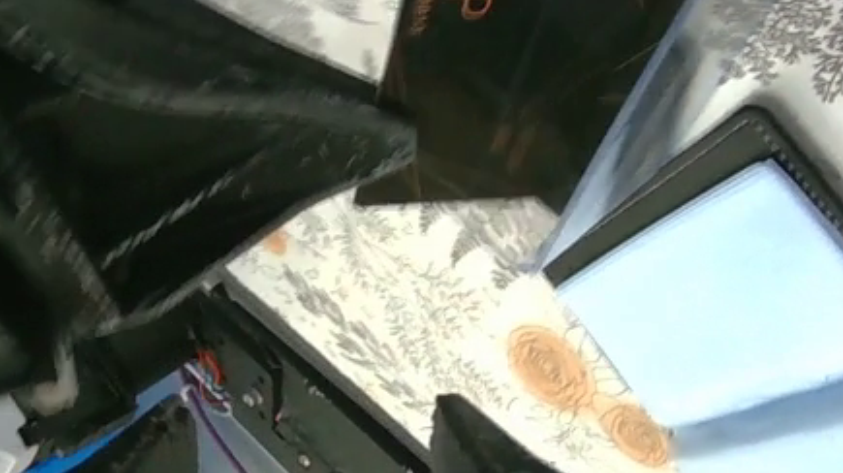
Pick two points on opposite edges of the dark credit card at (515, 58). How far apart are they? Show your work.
Physical size ≈ 5.3 cm
Endpoints: (396, 32), (632, 85)
Size in the image = sqrt((632 - 396)^2 + (85 - 32)^2) = 242 px
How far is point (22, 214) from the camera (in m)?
0.141
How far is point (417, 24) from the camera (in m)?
0.175
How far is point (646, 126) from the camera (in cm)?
20.5
